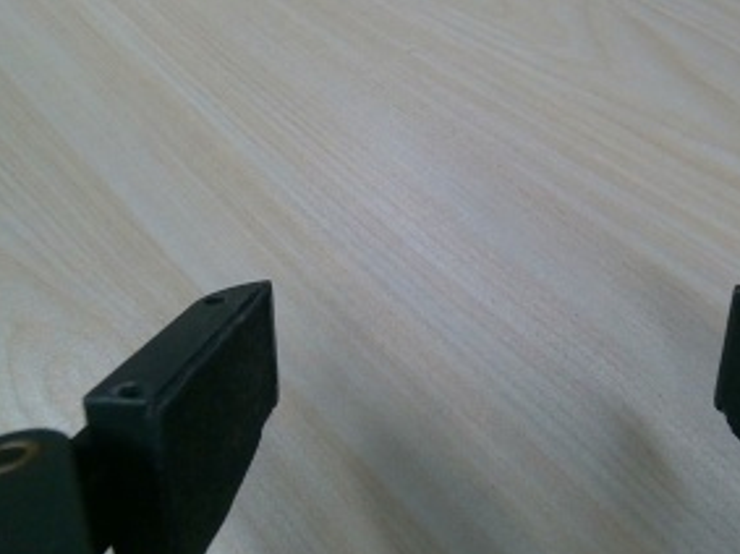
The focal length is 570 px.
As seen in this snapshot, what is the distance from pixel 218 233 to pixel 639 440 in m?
0.11

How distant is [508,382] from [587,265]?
0.04 m

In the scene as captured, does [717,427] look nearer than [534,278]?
Yes

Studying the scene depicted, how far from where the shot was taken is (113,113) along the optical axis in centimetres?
17.6

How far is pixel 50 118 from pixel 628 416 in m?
0.18

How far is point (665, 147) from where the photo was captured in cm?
14.5

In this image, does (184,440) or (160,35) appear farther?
(160,35)

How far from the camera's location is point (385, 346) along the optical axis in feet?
0.43

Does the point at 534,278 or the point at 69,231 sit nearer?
the point at 534,278

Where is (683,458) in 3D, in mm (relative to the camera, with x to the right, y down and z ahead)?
(64, 37, 109)

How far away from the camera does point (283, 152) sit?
16.1 cm

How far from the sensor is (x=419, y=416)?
12.1 cm

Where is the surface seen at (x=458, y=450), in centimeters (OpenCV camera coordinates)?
(1.9, 3.6, 11.7)

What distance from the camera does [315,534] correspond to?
114 millimetres

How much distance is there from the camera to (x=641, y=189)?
0.14 meters

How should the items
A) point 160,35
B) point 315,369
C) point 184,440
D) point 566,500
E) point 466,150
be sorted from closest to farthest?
point 184,440
point 566,500
point 315,369
point 466,150
point 160,35

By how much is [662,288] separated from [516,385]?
0.140ft

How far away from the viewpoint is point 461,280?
135 mm

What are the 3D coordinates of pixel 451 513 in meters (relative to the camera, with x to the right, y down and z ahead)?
(0.016, 0.047, 0.112)

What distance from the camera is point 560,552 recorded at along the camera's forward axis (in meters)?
0.10

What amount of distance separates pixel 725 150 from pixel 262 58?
5.43 inches

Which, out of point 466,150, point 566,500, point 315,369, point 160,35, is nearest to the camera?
point 566,500

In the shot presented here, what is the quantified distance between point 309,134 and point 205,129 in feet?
0.10
